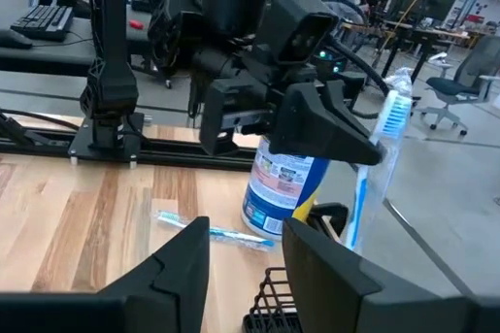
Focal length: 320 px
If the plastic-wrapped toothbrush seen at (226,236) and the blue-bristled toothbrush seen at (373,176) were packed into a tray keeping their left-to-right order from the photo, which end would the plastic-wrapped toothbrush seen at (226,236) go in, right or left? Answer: left
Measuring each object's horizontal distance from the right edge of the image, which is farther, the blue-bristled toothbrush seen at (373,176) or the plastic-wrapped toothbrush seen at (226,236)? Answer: the plastic-wrapped toothbrush
